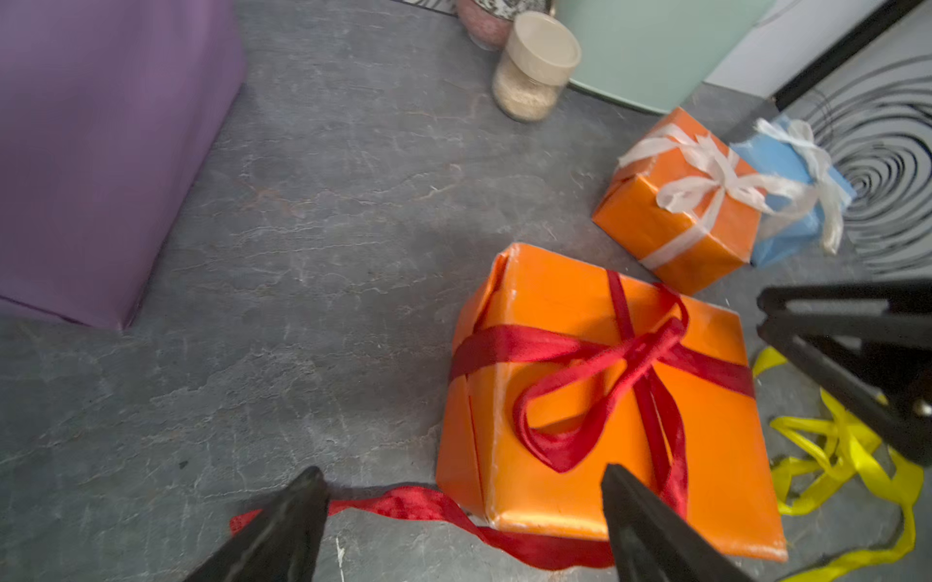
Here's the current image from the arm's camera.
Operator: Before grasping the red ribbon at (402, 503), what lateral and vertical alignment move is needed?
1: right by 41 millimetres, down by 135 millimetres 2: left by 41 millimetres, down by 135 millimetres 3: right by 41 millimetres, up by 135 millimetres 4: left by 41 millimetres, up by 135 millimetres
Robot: 2
